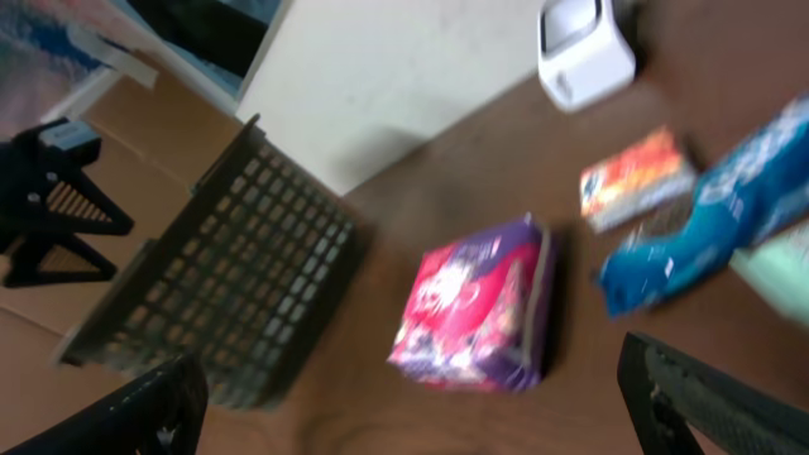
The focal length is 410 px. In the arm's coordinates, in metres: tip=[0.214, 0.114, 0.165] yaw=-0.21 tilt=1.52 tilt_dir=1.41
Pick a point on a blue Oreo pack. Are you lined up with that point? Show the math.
Blue Oreo pack: pixel (751, 195)
Going straight down, the gripper lands: below the image
Error right in the image ≈ 0.117 m
Error up in the image ≈ 0.130 m
Image right, in the arm's axes = (cos(yaw), sin(yaw)) = (cos(-0.21), sin(-0.21)) = (0.978, -0.208)
Image up, in the arm's axes = (-sin(yaw), cos(yaw)) = (0.208, 0.978)
Move = error right · image right + error up · image up = 0.117 · (0.978, -0.208) + 0.130 · (0.208, 0.978) = (0.141, 0.103) m
Target = tip + move = (0.214, 0.114) + (0.141, 0.103) = (0.355, 0.217) m
Length of the move = √(0.141² + 0.103²) = 0.175 m
Lined up (within 0.02 m)? 0.175 ≥ 0.02, so no
